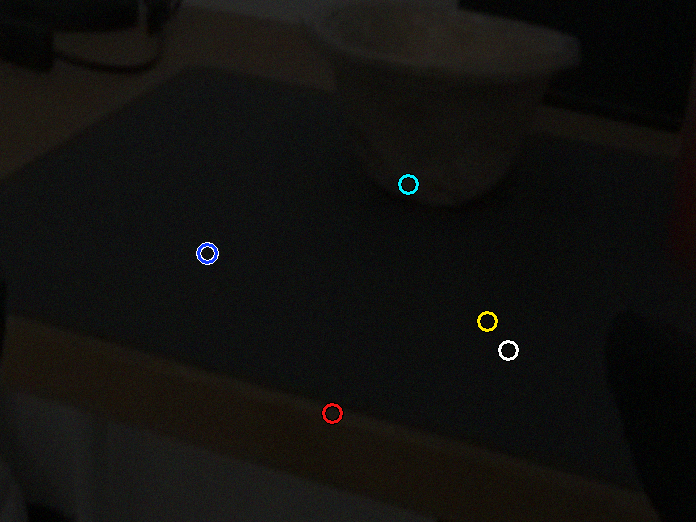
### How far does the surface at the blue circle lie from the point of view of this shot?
That's 37.2cm.

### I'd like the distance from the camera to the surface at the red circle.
It's roughly 28.8cm from the lens.

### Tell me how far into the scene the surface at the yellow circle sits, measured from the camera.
Around 35.9cm.

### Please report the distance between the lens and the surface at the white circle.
34.3cm from the camera.

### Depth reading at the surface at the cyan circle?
44.8cm from the camera.

